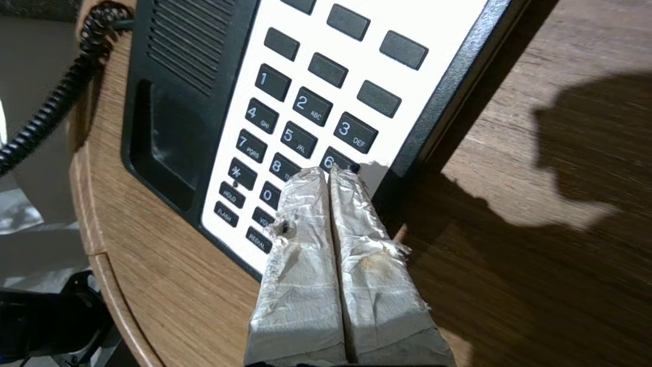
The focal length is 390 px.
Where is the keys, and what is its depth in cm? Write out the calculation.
Position in the image: (300, 139)
Edge pixels: (283, 130), (313, 149)
Size in the image = √((313 − 283)² + (149 − 130)²) = 36 px
Actual size ≈ 1.5 cm
Depth = focal length × actual size ÷ size in the image = 390 × 1.5 ÷ 36 = 16.2 cm
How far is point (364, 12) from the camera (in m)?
0.126
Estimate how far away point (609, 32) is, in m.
0.127
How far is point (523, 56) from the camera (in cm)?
14.2
